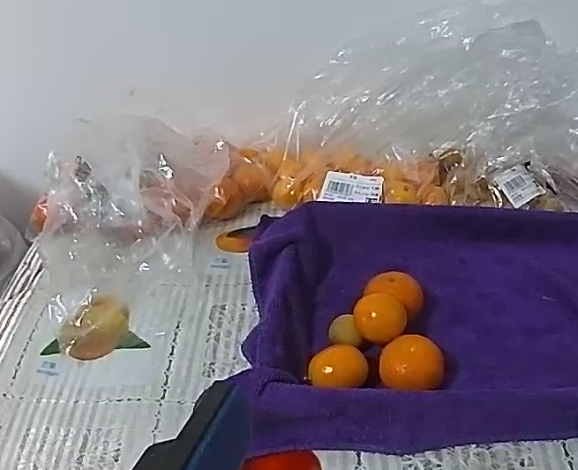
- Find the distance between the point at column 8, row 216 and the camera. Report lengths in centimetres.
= 66.8
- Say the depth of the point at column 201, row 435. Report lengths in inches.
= 3.7
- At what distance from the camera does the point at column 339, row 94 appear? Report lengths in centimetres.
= 52.5
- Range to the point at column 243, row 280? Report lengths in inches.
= 17.3
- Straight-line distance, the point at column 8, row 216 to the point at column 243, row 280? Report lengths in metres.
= 0.422
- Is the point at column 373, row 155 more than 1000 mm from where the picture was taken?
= No
